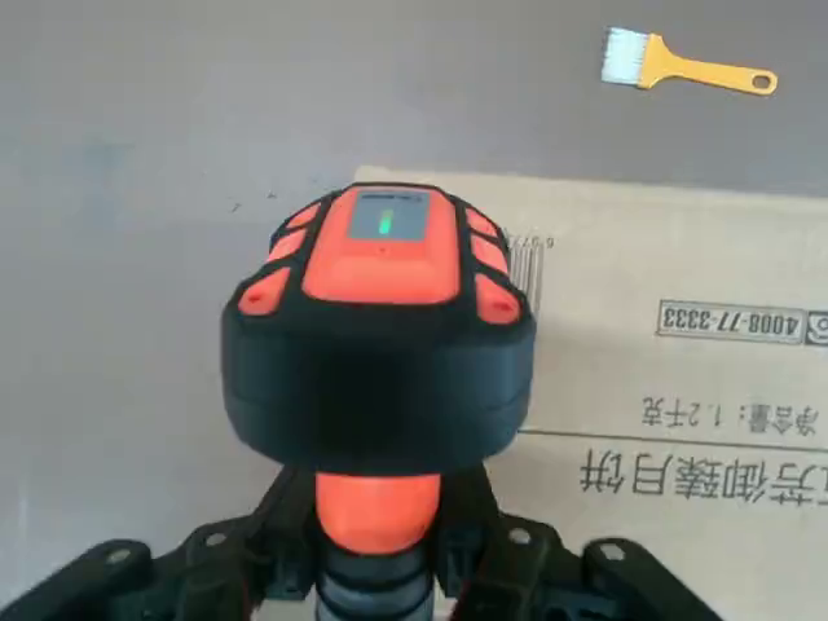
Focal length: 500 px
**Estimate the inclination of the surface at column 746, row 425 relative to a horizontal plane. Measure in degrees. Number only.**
1

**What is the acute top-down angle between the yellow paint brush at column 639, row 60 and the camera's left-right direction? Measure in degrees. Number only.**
11

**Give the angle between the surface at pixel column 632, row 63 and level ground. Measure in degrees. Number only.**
1

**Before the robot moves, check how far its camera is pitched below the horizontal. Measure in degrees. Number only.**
84

